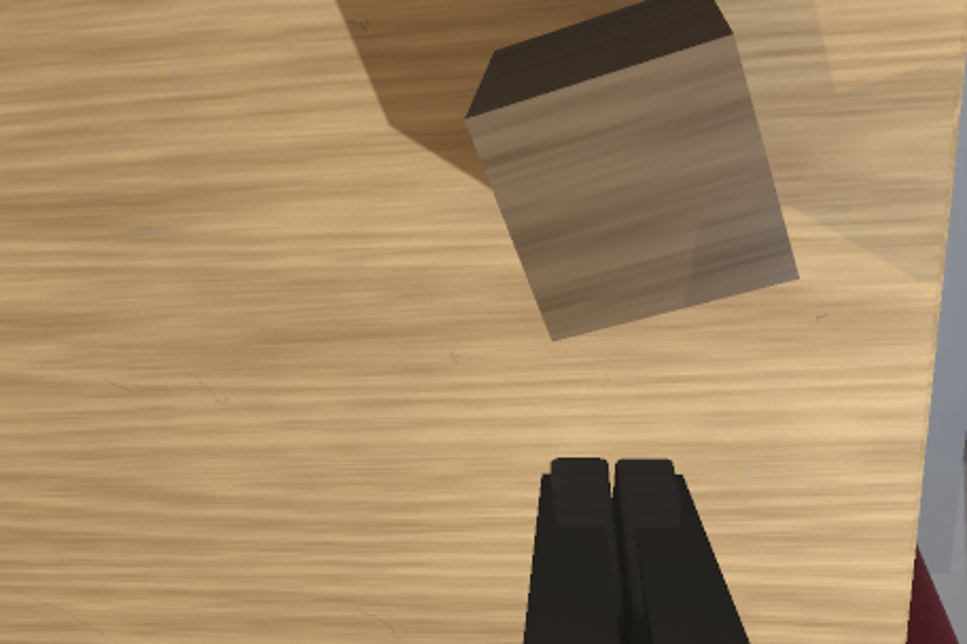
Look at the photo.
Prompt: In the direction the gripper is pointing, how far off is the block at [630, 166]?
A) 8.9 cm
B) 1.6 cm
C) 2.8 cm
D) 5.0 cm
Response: D) 5.0 cm

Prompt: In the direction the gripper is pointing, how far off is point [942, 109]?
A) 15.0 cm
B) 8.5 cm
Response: B) 8.5 cm

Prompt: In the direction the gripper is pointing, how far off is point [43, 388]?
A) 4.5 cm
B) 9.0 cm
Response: B) 9.0 cm

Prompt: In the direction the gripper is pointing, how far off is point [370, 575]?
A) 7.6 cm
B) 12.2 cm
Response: A) 7.6 cm

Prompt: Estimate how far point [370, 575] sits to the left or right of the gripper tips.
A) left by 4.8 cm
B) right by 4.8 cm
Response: A) left by 4.8 cm

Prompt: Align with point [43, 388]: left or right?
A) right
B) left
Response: B) left

